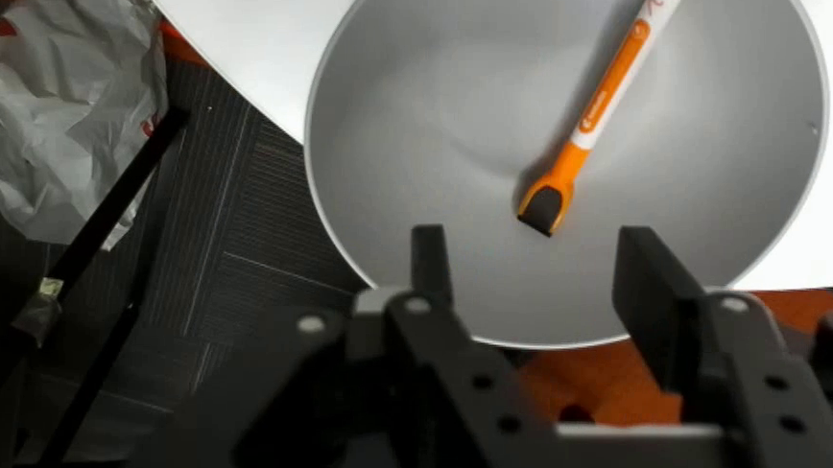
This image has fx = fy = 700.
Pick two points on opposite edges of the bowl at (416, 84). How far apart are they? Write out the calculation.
Physical span ≈ 17.0 cm
Edge pixels: (331, 237), (794, 2)
Span in the image = sqrt((794 - 331)^2 + (237 - 2)^2) = 519 px
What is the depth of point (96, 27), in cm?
96.0
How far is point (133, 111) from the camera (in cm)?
103.1
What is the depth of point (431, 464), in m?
0.102
